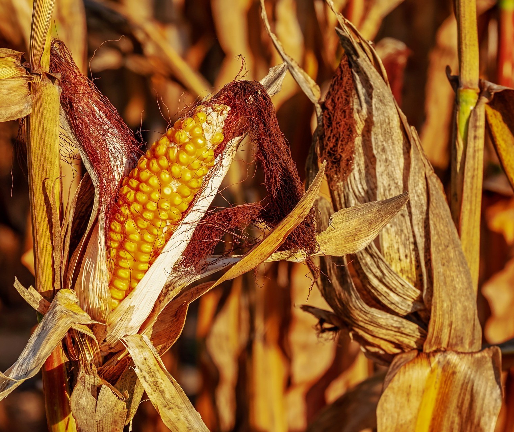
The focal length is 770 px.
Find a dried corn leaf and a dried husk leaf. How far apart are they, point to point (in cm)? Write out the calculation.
Dried corn leaf: at (244, 265), depth ≈ 46.1 cm
Dried husk leaf: at (351, 228), depth ≈ 49.8 cm
Gap across the image ≈ 7.2 cm
Depth gap = 49.8 - 46.1 = 3.7 cm
Distance = √(gap across the image² + depth gap²) = √(7.2² + 3.7²) = 8.1 cm
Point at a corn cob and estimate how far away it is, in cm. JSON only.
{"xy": [160, 195], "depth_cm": 46.1}
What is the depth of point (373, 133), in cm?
57.6
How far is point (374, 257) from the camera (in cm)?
58.1
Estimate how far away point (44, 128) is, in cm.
43.4
